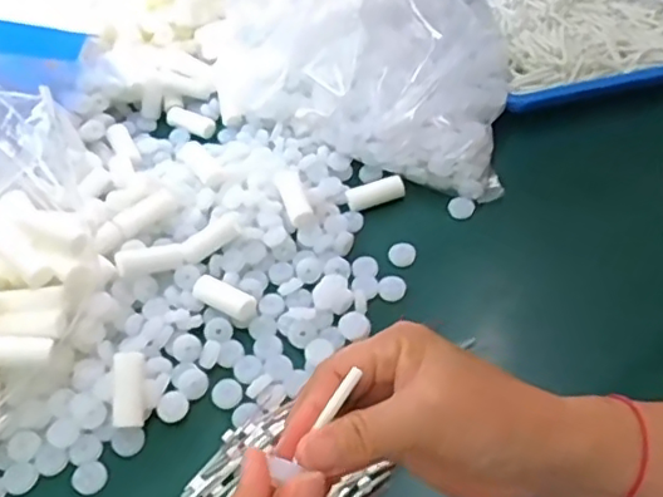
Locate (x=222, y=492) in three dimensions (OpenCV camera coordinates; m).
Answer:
(-0.069, 0.155, 0.449)

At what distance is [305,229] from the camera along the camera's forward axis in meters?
0.581

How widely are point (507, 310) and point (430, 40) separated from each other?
10.60 inches

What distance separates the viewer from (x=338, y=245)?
22.79 inches

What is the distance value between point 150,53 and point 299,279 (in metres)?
0.355

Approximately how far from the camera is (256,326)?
0.537 metres

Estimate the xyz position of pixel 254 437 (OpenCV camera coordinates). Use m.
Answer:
(-0.050, 0.123, 0.463)

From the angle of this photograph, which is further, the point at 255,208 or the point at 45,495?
the point at 255,208

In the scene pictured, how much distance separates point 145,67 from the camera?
747mm

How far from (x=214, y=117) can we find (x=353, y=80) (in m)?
0.172

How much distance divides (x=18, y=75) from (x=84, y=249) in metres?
0.299

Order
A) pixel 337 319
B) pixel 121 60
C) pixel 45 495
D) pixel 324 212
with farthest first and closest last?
pixel 121 60 → pixel 324 212 → pixel 337 319 → pixel 45 495

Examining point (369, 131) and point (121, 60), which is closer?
point (369, 131)

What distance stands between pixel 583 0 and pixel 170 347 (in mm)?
568

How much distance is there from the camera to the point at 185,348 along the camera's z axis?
52.4cm

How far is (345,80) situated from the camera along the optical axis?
643mm

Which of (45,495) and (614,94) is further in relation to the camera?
(614,94)

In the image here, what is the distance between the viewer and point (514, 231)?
592 millimetres

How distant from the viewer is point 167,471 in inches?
18.43

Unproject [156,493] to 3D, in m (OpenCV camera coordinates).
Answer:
(-0.112, 0.157, 0.457)

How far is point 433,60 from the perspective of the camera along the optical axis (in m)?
0.658

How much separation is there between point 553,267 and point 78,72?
0.511 m

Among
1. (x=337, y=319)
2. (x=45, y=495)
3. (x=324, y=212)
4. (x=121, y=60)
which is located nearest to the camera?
(x=45, y=495)
